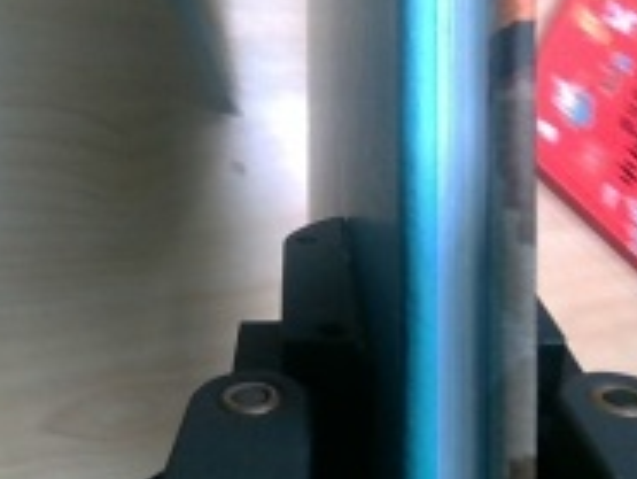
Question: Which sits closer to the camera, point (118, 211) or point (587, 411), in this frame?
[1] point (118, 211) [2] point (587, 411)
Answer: 2

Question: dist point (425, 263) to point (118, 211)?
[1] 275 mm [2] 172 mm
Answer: 1

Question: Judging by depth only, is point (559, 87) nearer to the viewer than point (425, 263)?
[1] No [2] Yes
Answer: 1

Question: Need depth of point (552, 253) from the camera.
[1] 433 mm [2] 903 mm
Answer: 1

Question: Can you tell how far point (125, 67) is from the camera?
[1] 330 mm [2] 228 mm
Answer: 1

